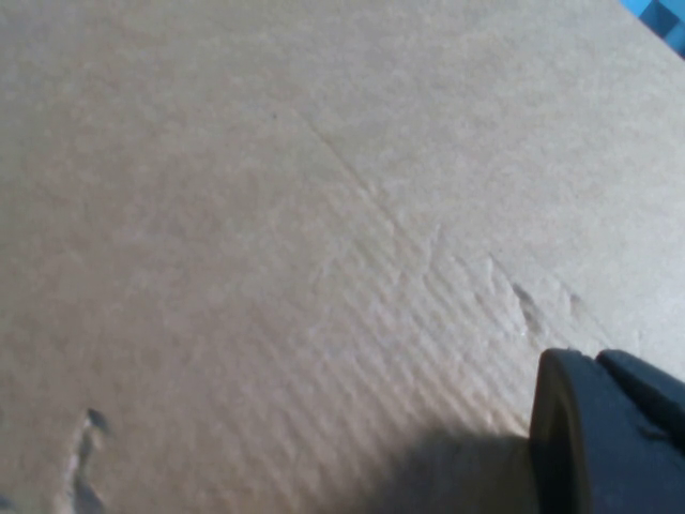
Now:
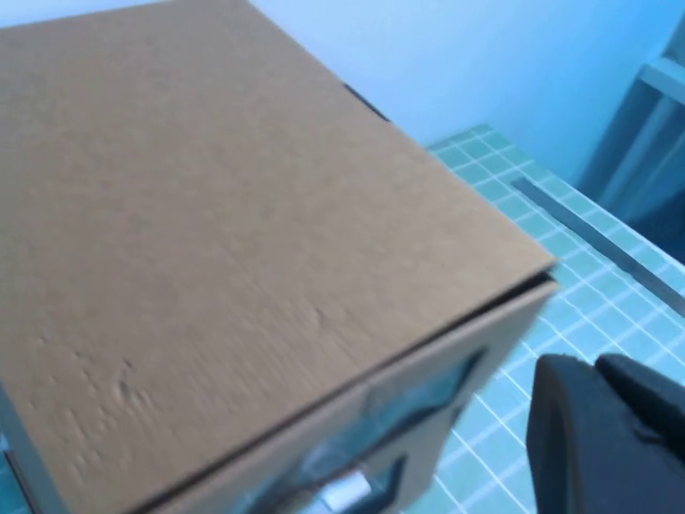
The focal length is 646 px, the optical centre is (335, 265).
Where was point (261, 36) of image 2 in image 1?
out of view
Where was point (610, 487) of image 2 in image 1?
on the gripper
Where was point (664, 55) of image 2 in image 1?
out of view
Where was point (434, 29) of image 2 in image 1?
out of view
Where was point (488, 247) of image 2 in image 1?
out of view
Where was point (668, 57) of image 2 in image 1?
out of view
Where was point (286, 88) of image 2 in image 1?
out of view
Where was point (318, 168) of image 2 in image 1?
out of view
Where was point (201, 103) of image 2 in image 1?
out of view
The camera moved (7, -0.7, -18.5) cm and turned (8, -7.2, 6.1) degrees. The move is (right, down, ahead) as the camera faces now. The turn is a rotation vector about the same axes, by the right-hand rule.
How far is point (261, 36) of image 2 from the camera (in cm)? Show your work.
In image 1: out of view, so can't triangulate
Depth by eye ≈ 43.8 cm
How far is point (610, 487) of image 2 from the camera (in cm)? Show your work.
In image 1: it moves with the camera, so can't triangulate
Depth by eye ≈ 7.3 cm
